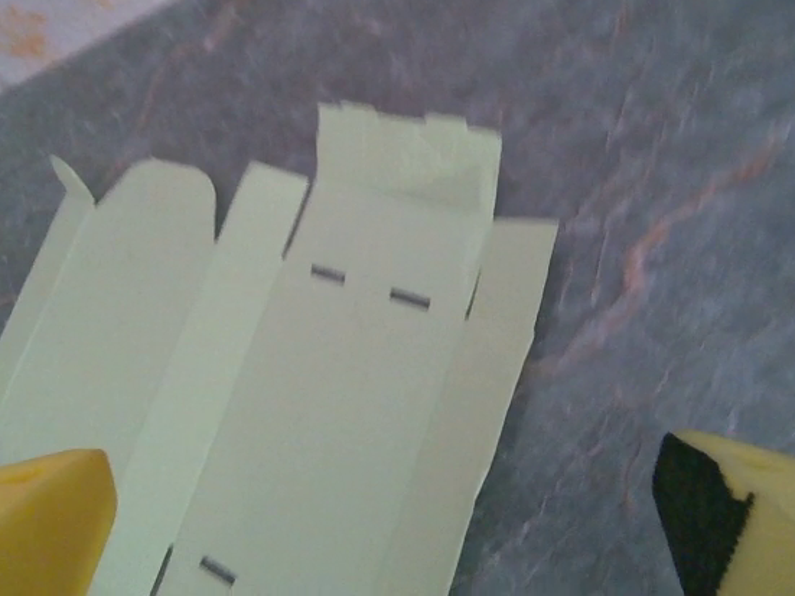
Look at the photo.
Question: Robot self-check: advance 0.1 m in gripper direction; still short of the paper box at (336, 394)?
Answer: Yes

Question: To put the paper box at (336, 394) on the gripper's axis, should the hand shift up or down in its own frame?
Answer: Move down.

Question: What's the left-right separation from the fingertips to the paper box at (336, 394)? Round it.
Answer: About 0.02 m left, I think.

